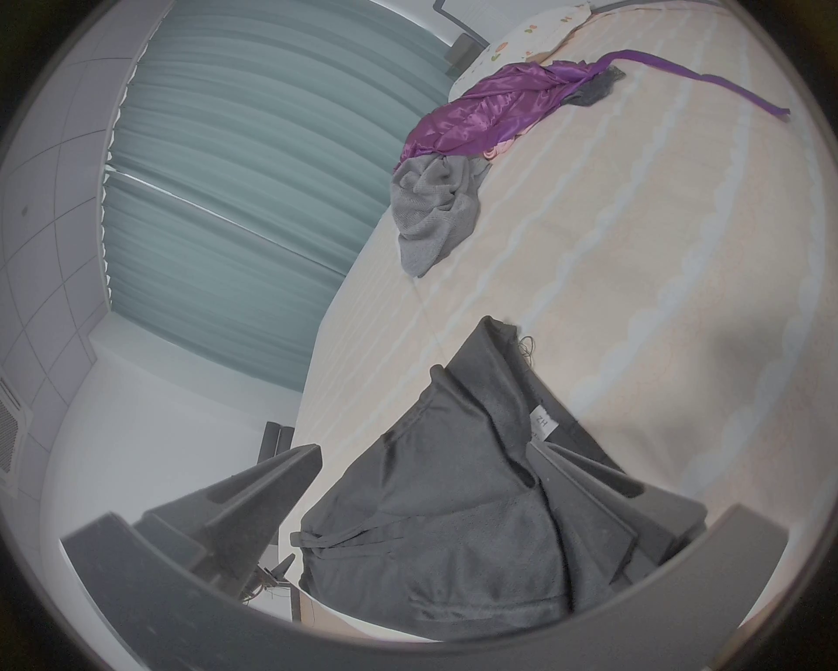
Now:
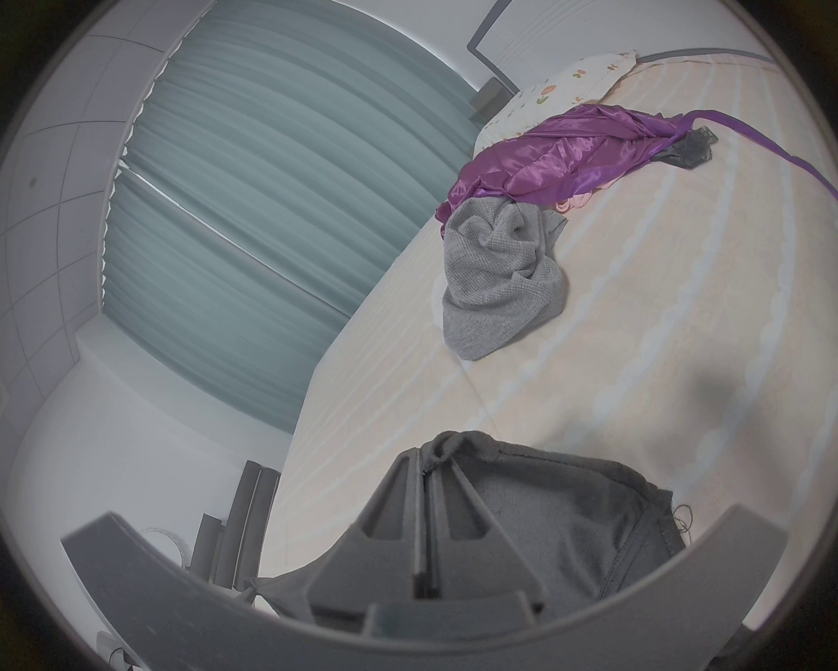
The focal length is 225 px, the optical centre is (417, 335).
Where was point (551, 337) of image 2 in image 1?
[463, 249]
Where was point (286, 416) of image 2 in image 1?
[298, 377]
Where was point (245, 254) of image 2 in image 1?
[242, 229]
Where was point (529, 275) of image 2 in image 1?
[448, 209]
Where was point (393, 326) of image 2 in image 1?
[376, 269]
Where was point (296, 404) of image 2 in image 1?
[307, 364]
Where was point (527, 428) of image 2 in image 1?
[442, 308]
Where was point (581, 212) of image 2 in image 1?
[503, 156]
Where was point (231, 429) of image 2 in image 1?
[249, 395]
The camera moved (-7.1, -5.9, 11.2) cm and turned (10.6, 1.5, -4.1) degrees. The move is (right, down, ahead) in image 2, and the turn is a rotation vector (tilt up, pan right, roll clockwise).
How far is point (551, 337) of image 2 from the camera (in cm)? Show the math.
Same point in image 1: (463, 249)
Lens distortion: too large to triangulate
Depth by eye ≈ 20.0 cm
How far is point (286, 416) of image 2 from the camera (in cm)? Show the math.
Same point in image 1: (298, 377)
Lens distortion: too large to triangulate
Depth by eye ≈ 204.4 cm
